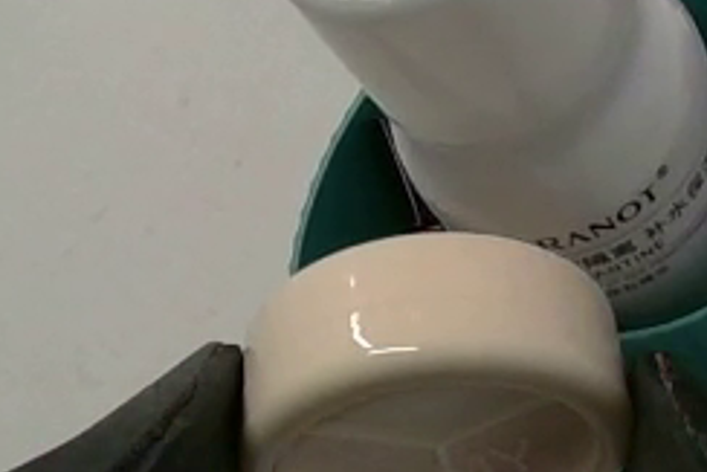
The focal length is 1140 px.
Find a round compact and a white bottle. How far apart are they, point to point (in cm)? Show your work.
Round compact: pixel (430, 395), depth ≈ 13.1 cm
White bottle: pixel (505, 18), depth ≈ 12.0 cm
Gap in the image plane ≈ 4.2 cm
Depth gap = 13.1 − 12.0 = 1.1 cm
Total distance = √(gap in the image plane² + depth gap²) = √(4.2² + 1.1²) = 4.3 cm
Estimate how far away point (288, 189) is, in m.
0.360
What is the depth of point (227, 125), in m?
0.383
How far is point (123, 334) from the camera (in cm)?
36.1
